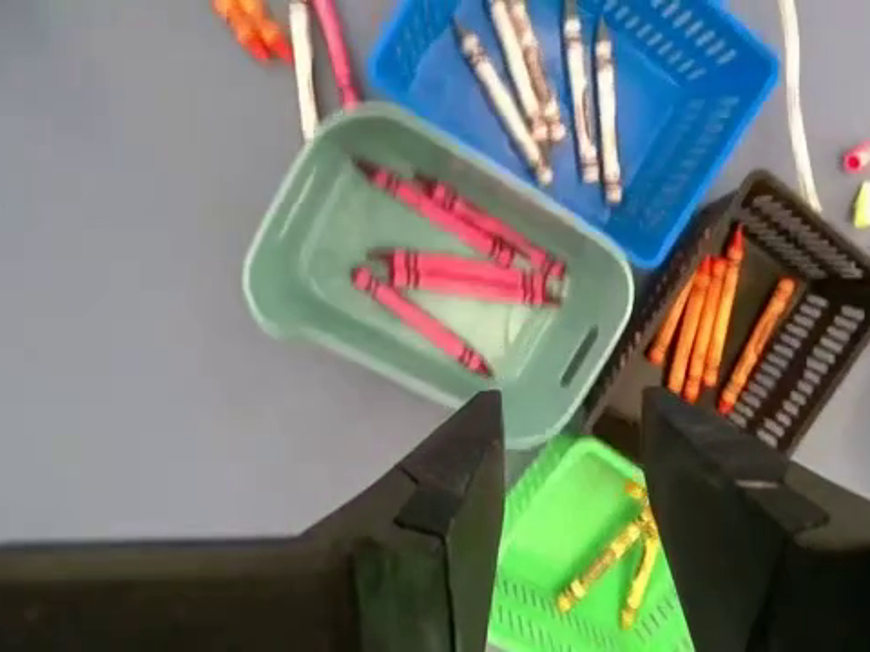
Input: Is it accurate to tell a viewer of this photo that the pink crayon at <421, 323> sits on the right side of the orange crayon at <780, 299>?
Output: No.
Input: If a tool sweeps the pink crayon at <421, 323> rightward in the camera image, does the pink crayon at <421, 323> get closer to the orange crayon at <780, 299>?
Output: Yes.
